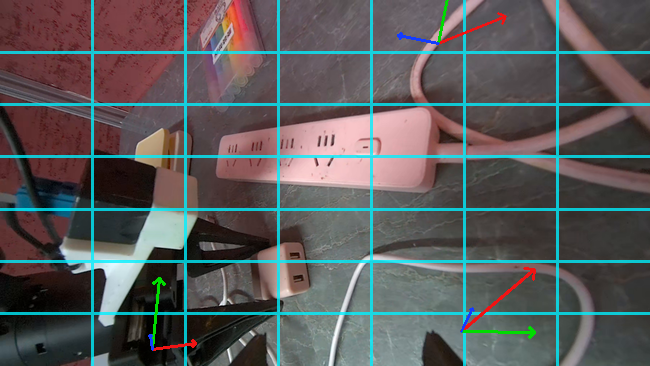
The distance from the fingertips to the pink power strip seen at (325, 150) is 0.125 m.
